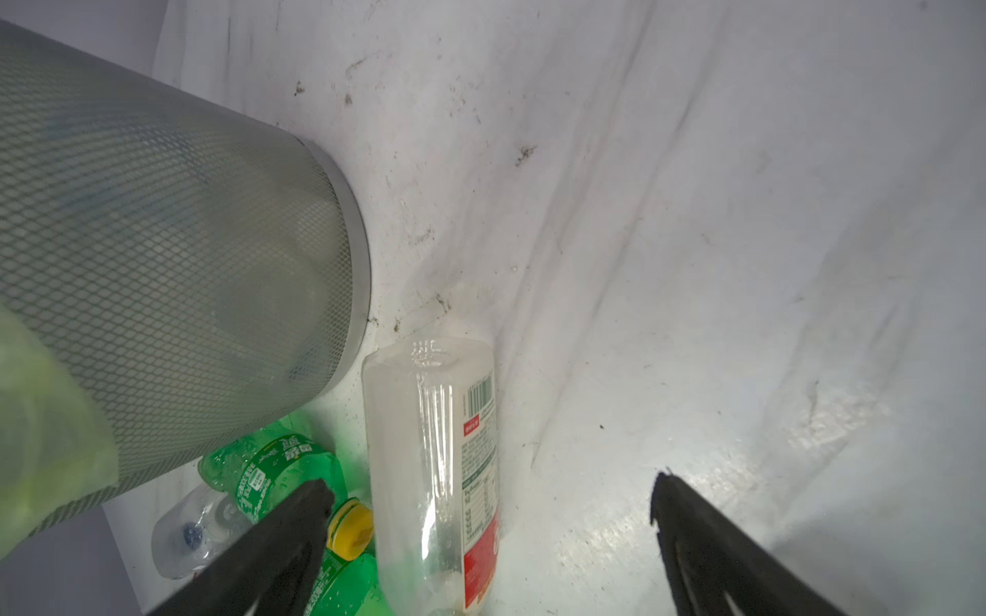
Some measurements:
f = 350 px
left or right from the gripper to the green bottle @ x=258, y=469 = left
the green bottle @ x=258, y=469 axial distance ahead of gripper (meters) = 0.109
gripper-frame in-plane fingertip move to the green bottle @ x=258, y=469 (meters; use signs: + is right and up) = [-0.167, -0.126]
